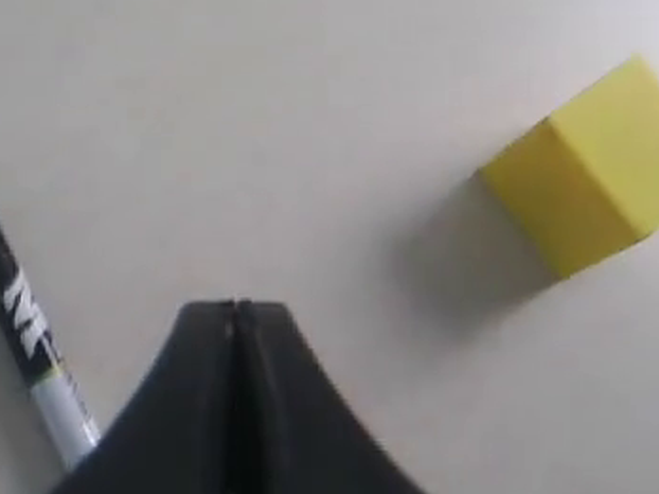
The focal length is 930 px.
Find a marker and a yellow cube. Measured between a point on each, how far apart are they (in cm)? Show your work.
Marker: at (23, 322), depth ~ 35.1 cm
Yellow cube: at (612, 165), depth ~ 37.2 cm
Offset in the image plane ~ 23.7 cm
Depth offset = 37.2 - 35.1 = 2.1 cm
Straight-line distance = sqrt(offset in the image plane**2 + depth offset**2) = sqrt(23.7**2 + 2.1**2) = 23.8 cm
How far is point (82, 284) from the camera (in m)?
0.367
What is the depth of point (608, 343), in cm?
41.4
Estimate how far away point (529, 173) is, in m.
0.401
